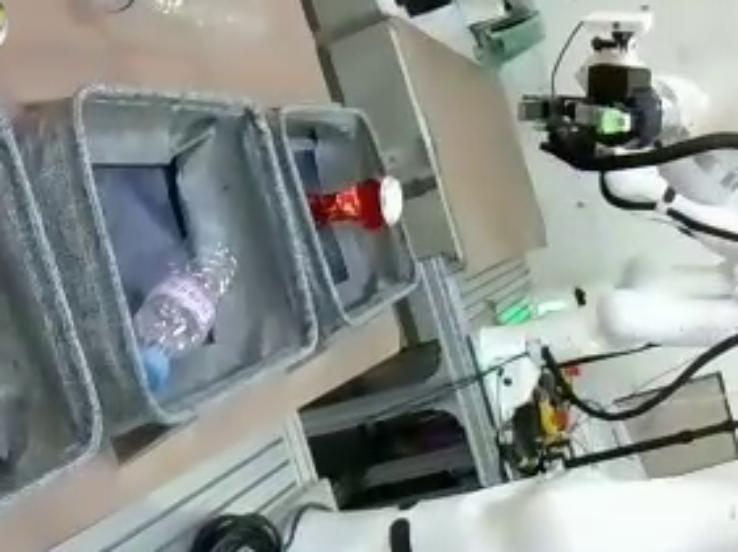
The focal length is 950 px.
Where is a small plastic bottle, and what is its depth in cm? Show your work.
Position in the image: (174, 316)
Opposite edges: (156, 287), (206, 333)
Span in pixels = √((206 - 156)² + (333 - 287)²) = 68 px
Real span ≈ 5.1 cm
Distance = focal length × real span / span in pixels = 950 × 5.1 / 68 = 71.2 cm
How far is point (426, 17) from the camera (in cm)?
226.5
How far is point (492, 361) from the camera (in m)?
2.099
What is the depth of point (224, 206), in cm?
82.5
